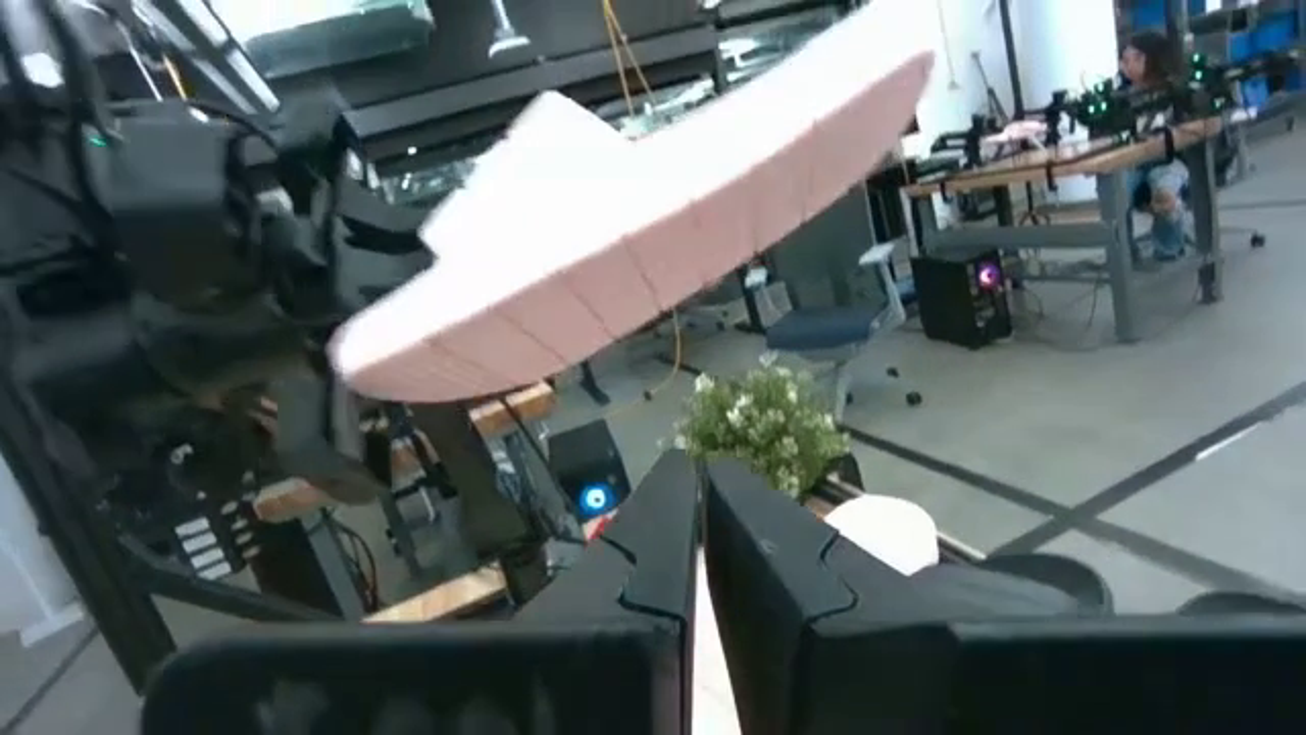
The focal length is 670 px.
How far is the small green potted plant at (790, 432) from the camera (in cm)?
67.8
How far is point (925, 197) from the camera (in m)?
3.851
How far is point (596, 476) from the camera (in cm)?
218.1
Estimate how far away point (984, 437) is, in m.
2.564
